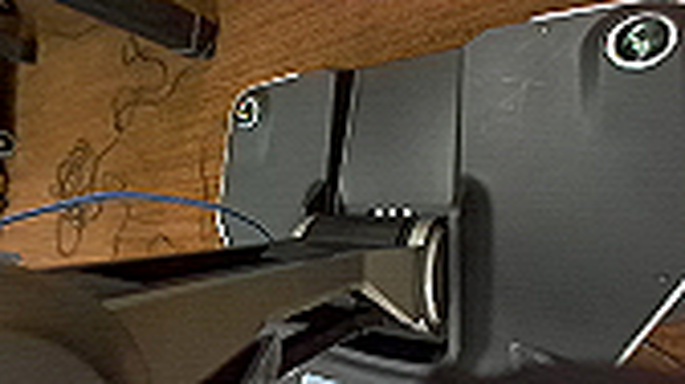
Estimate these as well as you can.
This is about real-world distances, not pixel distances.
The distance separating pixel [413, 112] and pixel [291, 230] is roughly 0.254m.
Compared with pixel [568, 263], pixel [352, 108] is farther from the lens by 0.208m.
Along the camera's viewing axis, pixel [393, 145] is 0.540m out.
